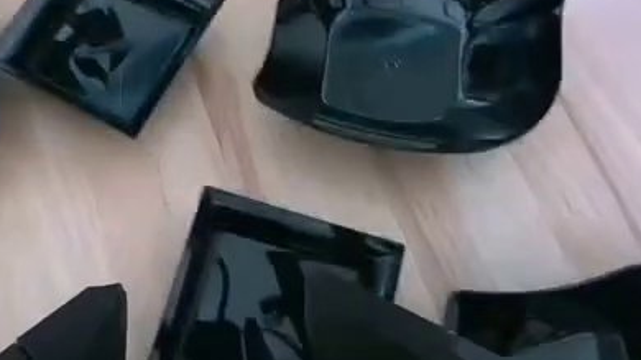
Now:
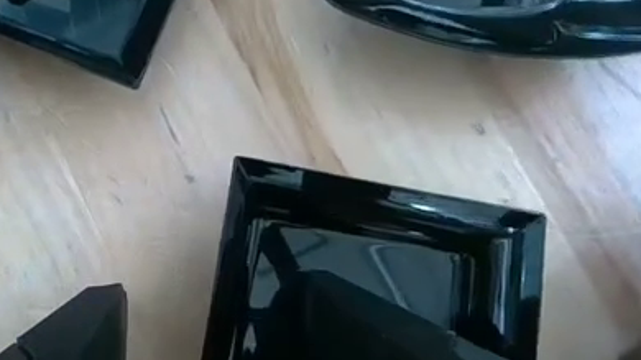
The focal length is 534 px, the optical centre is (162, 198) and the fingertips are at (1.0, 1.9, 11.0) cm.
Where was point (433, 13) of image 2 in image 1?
[347, 117]
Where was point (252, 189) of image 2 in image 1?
[213, 209]
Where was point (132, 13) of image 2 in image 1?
[143, 93]
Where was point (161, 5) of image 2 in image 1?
[161, 93]
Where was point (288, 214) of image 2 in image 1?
[236, 229]
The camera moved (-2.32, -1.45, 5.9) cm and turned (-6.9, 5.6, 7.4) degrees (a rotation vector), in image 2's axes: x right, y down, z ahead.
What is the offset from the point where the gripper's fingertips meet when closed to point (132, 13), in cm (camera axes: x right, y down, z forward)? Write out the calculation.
In image 1: (143, 93)
Lens distortion: small
Without the rotation = (143, 93) rotated by (6.9, -5.6, -7.4) degrees = (71, 30)
Disparity in x = 71 − 132 = -61 px
Pixels from centre = 71 − 162 = -91 px
Depth = (focal length × move right − pixels from centre × move ahead) / disparity = (534 × (-2.32) − (-91) × 5.9) / (-61) = (-1238.88 − (-536.9)) / (-61) = -701.98 / (-61) = 11.5 cm
Right of the camera = (x − centre x) × depth / focal length = (132 − 162) × 11.5 / 534 = -0.6 cm
Down from the camera = (y − centre y) × depth / focal length = (13 − 198) × 11.5 / 534 = -4.0 cm
Offset = (right, down, depth) − fingertips = (-0.6, -4.0, 11.5) − (1.0, 1.9, 11.0) = (-1.6, -5.9, 0.5) cm
If I closed now, would that point be between the fingertips? no
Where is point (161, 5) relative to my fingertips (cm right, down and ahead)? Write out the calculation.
In image 1: (161, 93)
Lens distortion: small
Without the rotation = (161, 93) rotated by (6.9, -5.6, -7.4) degrees = (90, 28)
Disparity in x = 90 − 161 = -71 px
Pixels from centre = 90 − 162 = -72 px
Depth = (focal length × move right − pixels from centre × move ahead) / disparity = (534 × (-2.32) − (-72) × 5.9) / (-71) = (-1238.88 − (-424.8)) / (-71) = -814.08 / (-71) = 11.5 cm
Right of the camera = (x − centre x) × depth / focal length = (161 − 162) × 11.5 / 534 = 0.0 cm
Down from the camera = (y − centre y) × depth / focal length = (5 − 198) × 11.5 / 534 = -4.2 cm
Offset = (right, down, depth) − fingertips = (0.0, -4.2, 11.5) − (1.0, 1.9, 11.0) = (-1.0, -6.1, 0.5) cm
If I closed now, would that point be between the fingertips? no
